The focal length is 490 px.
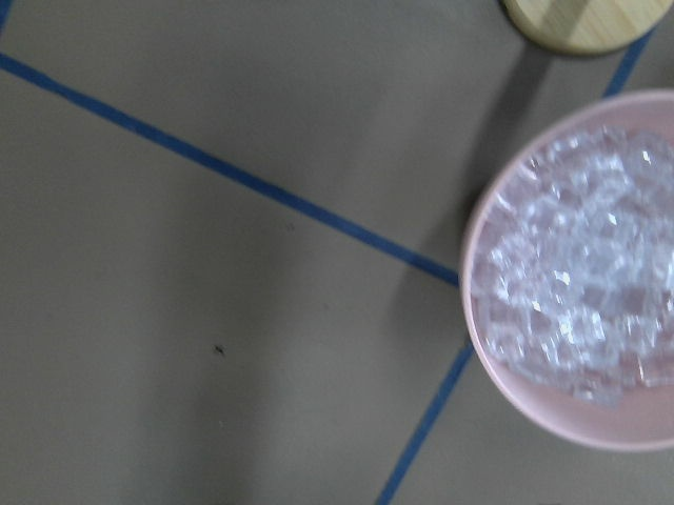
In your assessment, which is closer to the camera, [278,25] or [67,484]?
[278,25]

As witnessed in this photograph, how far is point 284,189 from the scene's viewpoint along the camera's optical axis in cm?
34.9

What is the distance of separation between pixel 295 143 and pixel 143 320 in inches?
6.74

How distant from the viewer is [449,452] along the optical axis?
1.233ft

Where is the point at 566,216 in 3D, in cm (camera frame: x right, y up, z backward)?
(13.7, 2.1, -29.3)

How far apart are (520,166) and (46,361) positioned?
0.358m

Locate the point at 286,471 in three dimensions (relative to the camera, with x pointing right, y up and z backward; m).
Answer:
(-0.040, -0.171, -0.376)

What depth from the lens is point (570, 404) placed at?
30.4 centimetres

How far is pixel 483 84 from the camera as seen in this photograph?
34.1cm

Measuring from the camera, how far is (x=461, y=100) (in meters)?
0.342

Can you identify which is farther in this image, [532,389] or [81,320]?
[81,320]

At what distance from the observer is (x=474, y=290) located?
0.302m

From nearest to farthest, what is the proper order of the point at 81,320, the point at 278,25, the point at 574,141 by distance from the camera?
the point at 574,141 → the point at 278,25 → the point at 81,320

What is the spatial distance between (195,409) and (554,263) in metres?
0.275

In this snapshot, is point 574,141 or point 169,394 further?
point 169,394

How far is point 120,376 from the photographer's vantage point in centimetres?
36.5

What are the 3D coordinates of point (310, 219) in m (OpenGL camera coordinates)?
(-0.020, 0.023, -0.352)

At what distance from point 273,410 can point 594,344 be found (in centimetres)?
22.8

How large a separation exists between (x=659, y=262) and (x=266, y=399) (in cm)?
27.9

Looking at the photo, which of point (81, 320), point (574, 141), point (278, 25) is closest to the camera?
point (574, 141)

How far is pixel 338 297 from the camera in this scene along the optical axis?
1.178 feet

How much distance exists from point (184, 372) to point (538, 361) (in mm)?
249

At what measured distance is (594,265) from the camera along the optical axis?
29.3 cm
